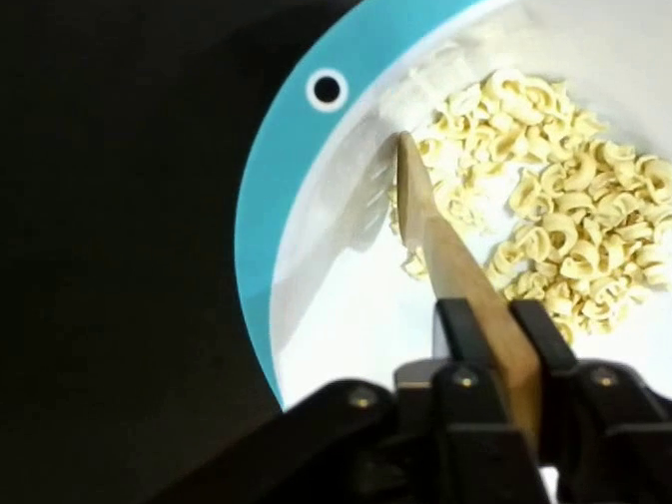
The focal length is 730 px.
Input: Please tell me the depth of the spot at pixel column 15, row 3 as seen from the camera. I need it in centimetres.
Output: 39.3
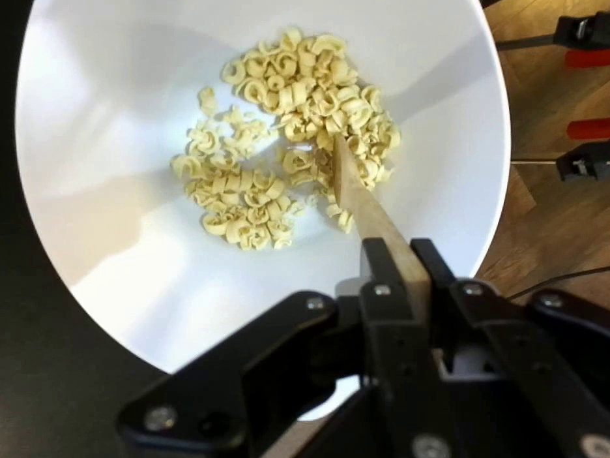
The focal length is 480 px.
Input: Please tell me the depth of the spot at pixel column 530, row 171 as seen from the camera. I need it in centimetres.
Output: 133.1
